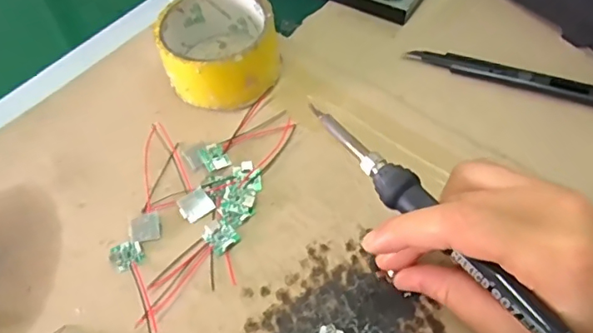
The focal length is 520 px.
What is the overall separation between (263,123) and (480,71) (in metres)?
0.166

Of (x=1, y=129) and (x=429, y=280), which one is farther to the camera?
(x=1, y=129)

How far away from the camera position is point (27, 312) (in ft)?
1.018

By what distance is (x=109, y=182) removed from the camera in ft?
1.172

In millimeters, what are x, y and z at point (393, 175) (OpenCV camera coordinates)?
(51, 5, 276)

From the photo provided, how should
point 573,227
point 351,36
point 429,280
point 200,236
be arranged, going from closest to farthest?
point 573,227 < point 429,280 < point 200,236 < point 351,36

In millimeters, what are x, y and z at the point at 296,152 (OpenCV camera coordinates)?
(0, -9, 358)

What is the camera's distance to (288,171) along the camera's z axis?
0.351 m

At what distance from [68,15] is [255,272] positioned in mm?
732

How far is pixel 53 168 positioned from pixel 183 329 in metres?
0.156

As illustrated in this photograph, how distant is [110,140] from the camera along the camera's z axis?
377mm

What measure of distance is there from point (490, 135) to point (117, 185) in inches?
10.14

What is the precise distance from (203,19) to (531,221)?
292 millimetres

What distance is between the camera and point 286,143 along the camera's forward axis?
366 millimetres

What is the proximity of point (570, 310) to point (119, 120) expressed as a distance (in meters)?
0.313

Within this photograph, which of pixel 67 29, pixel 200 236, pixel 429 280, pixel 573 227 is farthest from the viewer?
pixel 67 29

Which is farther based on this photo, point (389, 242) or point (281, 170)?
point (281, 170)

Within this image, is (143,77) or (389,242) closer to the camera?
(389,242)

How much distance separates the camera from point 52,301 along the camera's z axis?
31.4 cm

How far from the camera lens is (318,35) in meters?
0.429

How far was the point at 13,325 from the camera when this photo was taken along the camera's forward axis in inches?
12.03

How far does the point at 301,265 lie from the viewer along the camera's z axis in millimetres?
314

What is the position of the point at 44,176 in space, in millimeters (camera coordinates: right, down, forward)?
(-175, 7, 362)
